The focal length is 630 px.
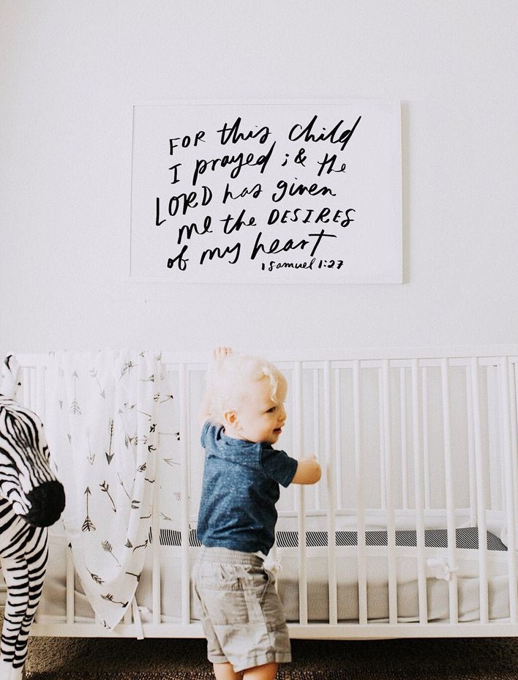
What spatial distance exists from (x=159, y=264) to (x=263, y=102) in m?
0.65

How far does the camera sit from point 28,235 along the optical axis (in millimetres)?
2163

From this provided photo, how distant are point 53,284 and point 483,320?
4.82 feet

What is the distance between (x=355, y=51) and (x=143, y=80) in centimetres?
73

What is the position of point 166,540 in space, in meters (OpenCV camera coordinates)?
(-0.24, 0.52, 1.63)

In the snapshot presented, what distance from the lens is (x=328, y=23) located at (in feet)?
7.05

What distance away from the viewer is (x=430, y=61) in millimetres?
2154

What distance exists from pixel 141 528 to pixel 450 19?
6.32 feet

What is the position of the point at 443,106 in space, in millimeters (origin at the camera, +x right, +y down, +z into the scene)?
(632, -798, 2154)

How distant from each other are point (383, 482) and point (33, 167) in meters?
1.59

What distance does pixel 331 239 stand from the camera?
2133mm

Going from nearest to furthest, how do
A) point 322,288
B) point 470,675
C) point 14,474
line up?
point 14,474, point 470,675, point 322,288

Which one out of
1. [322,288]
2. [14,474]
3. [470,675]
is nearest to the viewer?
[14,474]

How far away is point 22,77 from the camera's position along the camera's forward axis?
2177 millimetres

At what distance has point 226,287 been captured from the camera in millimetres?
2141

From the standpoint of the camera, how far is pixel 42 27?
7.14 ft

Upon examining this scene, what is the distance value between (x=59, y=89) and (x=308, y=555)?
5.70 ft

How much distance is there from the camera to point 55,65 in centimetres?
218

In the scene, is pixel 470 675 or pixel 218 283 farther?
pixel 218 283

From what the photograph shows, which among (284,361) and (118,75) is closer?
(284,361)

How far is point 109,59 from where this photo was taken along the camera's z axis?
2168mm

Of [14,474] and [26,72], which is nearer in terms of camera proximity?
[14,474]

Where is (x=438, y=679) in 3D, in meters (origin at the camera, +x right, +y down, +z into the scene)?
(0.43, 0.82, 1.52)
